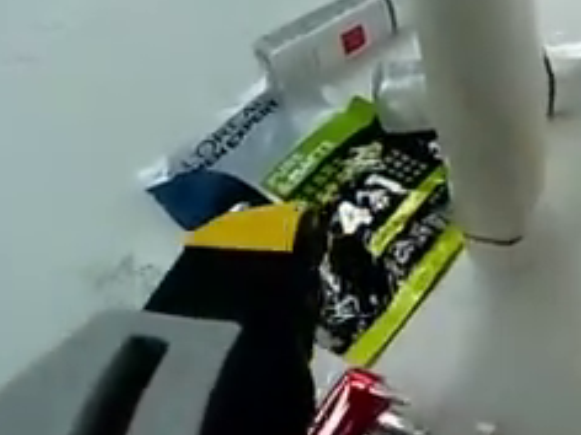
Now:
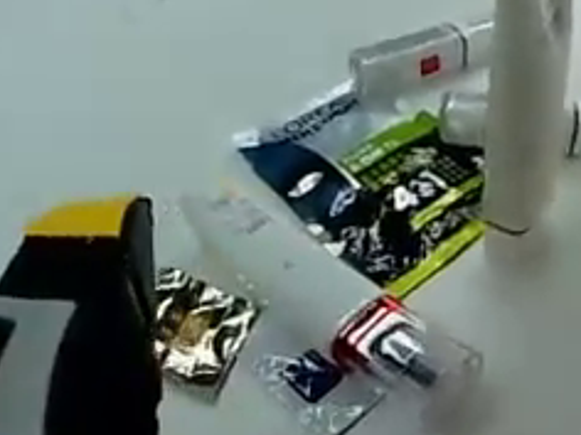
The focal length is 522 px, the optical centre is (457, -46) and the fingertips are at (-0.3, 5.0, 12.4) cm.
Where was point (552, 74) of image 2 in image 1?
[510, 1]
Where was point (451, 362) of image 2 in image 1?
out of view
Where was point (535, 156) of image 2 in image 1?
[508, 123]
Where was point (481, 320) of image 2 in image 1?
[491, 362]
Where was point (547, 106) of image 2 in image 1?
[511, 46]
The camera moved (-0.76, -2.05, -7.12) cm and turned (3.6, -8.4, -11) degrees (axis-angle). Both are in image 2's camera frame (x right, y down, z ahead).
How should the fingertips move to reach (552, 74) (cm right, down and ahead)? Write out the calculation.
Same point in image 1: (510, 1)
Lens distortion: too large to triangulate
Depth by eye ≈ 19.0 cm
Right of the camera ≈ 3.6 cm
Down from the camera ≈ 4.5 cm
From the fingertips = (right, down, depth) − fingertips = (3.6, 4.5, 19.0) − (-0.3, 5.0, 12.4) = (3.9, -0.5, 6.6) cm
Is that point where the fingertips would close? no
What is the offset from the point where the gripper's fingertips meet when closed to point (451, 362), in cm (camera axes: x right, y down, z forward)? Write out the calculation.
Same point in image 1: out of view, so can't triangulate
Depth by eye ≈ 15.9 cm
Right of the camera ≈ -0.2 cm
Down from the camera ≈ 16.1 cm
From the fingertips = (right, down, depth) − fingertips = (-0.2, 16.1, 15.9) − (-0.3, 5.0, 12.4) = (0.1, 11.1, 3.5) cm
Is that point where the fingertips would close? no
